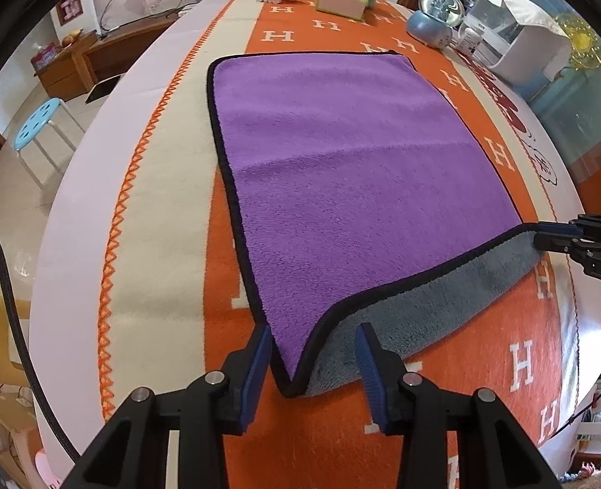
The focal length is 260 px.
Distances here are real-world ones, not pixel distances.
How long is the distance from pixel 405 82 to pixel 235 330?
0.33 meters

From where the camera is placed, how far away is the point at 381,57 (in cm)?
27.7

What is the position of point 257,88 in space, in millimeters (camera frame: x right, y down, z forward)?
(-42, -152, 213)

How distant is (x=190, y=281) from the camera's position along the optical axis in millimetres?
148

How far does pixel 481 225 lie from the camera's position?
191 millimetres

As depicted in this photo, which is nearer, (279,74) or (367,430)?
(367,430)

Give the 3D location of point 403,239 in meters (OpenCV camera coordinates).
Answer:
(0.073, -0.004, 0.173)

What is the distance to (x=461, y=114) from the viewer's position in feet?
0.88

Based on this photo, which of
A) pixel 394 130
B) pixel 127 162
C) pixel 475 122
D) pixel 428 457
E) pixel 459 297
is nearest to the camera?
pixel 428 457

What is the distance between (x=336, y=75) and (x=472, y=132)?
0.19 m

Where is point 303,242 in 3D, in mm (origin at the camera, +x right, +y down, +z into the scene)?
(2, -1, 162)

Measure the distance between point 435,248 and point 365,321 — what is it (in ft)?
0.29

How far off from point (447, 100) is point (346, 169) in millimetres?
225

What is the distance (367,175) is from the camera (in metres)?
0.19

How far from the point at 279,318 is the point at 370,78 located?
27.9cm

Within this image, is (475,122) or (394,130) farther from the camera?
(475,122)

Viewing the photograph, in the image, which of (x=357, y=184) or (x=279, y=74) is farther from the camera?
(x=279, y=74)

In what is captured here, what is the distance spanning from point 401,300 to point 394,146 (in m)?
0.14

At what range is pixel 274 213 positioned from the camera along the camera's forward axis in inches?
6.55

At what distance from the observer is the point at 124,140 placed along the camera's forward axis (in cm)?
18.3

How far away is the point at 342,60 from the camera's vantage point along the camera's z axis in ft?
0.84

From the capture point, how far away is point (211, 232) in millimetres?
161

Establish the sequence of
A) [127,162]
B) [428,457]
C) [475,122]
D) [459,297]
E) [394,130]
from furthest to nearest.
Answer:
1. [475,122]
2. [394,130]
3. [127,162]
4. [459,297]
5. [428,457]
